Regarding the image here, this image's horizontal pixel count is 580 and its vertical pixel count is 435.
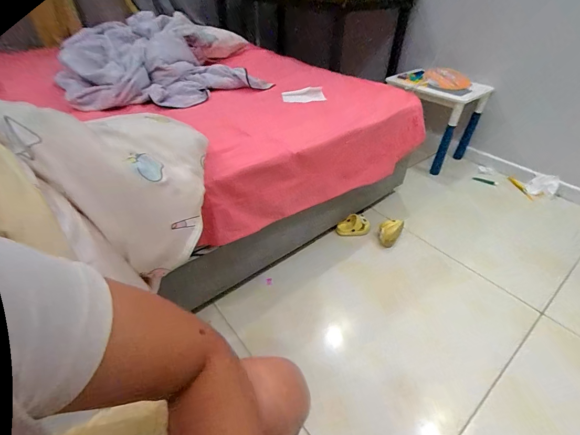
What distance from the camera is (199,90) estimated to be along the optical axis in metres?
1.17

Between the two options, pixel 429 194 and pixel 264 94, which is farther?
pixel 429 194

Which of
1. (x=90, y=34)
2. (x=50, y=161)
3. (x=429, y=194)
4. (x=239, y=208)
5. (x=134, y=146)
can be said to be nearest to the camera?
(x=50, y=161)

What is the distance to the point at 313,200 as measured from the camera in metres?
1.00

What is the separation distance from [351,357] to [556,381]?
0.53 m

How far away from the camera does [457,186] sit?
152.6 centimetres

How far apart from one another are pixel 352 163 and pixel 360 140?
8.1 centimetres

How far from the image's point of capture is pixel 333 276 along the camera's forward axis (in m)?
1.09

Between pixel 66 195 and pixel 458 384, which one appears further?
pixel 458 384

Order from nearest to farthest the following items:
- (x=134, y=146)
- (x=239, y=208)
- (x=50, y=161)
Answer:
(x=50, y=161)
(x=134, y=146)
(x=239, y=208)

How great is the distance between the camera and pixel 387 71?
2144 millimetres

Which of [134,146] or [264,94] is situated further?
[264,94]

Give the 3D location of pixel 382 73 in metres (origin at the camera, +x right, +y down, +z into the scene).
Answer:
(0.649, -1.007, 2.160)

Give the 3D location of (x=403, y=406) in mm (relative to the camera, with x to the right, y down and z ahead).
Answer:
(284, 475, 781)

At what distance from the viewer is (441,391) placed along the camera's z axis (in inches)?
31.99

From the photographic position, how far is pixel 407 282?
1.08 m

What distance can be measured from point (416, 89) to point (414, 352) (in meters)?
1.14

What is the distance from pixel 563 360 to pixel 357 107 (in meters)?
0.98

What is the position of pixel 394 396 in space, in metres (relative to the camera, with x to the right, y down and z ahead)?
(0.269, 0.461, 0.801)

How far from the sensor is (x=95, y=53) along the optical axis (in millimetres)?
1104

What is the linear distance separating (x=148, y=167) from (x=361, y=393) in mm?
738

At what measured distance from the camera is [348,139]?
98.2 cm

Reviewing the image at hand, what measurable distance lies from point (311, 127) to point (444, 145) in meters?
0.81
